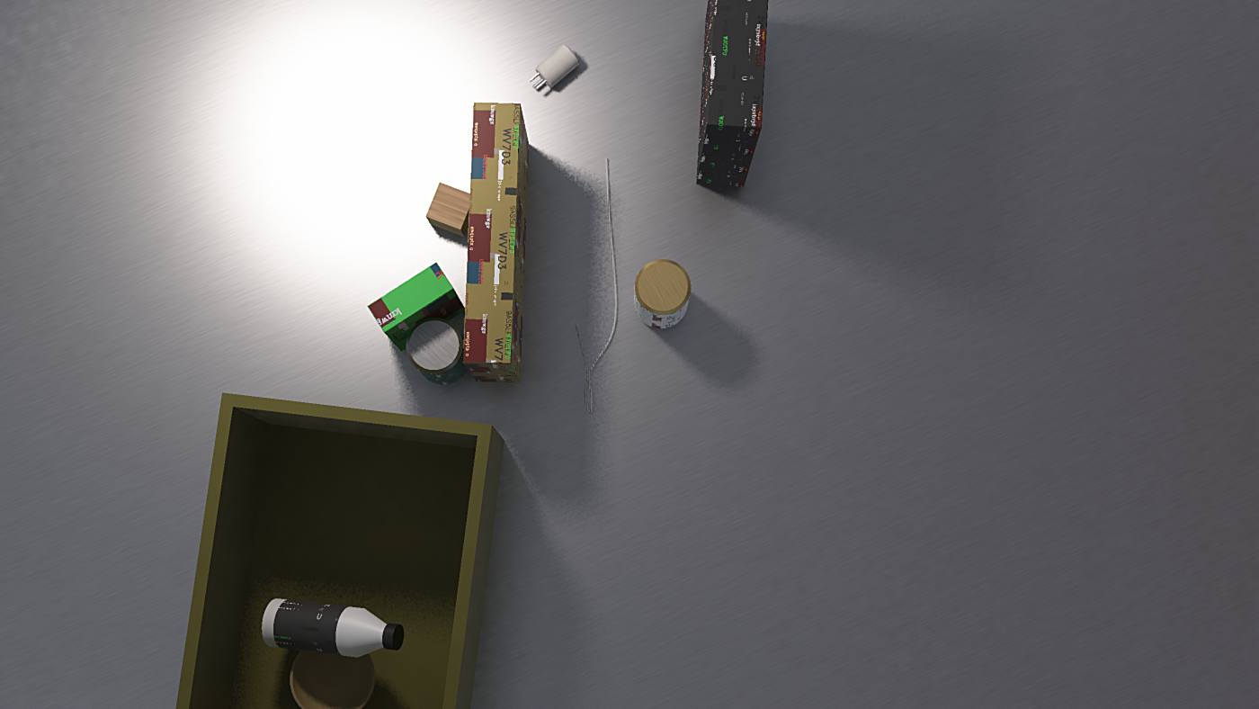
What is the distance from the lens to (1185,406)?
226.7 cm

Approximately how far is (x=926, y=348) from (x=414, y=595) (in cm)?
69.3

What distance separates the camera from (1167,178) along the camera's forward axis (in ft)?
7.556

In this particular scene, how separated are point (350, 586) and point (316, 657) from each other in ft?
0.311

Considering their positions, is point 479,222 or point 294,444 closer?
point 479,222

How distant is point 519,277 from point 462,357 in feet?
0.380

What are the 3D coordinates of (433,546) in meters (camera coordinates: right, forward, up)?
(-0.238, 2.239, -0.232)

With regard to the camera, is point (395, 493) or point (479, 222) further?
point (395, 493)

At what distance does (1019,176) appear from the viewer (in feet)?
7.554

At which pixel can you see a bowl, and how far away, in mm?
[332, 680], 2192 mm

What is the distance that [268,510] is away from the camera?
224.4 cm

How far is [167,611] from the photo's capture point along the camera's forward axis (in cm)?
223.1

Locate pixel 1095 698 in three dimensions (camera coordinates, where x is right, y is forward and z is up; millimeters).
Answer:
(560, 2222, -413)

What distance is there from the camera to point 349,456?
2.253 m

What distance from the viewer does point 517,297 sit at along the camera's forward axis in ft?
7.094

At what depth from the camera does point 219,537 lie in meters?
2.054

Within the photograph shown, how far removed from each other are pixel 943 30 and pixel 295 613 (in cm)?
106.9

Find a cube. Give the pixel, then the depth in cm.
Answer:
[450, 209], 224.8 cm
